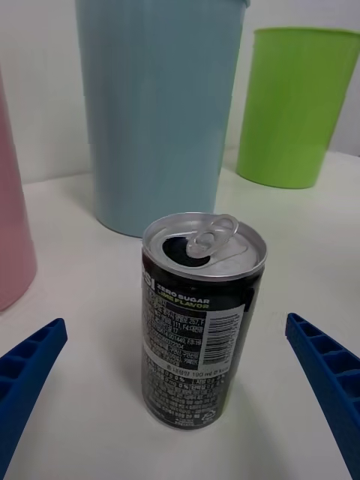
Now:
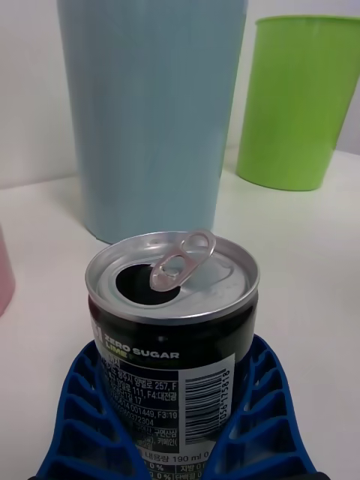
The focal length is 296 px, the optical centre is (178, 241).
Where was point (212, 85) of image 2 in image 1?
[213, 93]
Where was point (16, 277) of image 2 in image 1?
[39, 260]
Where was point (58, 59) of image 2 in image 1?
[72, 66]
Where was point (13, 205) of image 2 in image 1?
[30, 199]
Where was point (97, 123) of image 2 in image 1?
[111, 125]
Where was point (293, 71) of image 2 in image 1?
[289, 77]
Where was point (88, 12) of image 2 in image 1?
[107, 31]
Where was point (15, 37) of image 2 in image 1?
[35, 46]
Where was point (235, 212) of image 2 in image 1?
[234, 207]
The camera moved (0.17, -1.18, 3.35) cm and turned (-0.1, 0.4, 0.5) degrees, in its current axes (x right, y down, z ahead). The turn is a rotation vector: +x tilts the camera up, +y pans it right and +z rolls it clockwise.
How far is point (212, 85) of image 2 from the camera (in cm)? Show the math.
Same point in image 1: (213, 93)
Lens distortion: small
With the camera's turn undone = (213, 93) rotated by (0.1, -0.4, -0.5) degrees = (210, 92)
Disparity in y = 92 - 85 = 7 px, too small to triangulate
Depth by eye ≈ 23.3 cm
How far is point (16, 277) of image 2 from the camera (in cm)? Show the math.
Same point in image 1: (39, 260)
Lens distortion: small
With the camera's turn undone = (39, 260) rotated by (0.1, -0.4, -0.5) degrees = (37, 261)
Disparity in x = 37 - 16 = 21 px
Pixels from centre = 37 - 178 = -141 px
Depth = (focal length × move right - pixels from centre × move ahead) / disparity = (296 × 0.17 - (-141) × 3.35) / 21 = (50.32 - (-472.35)) / 21 = 522.67 / 21 = 24.9 cm
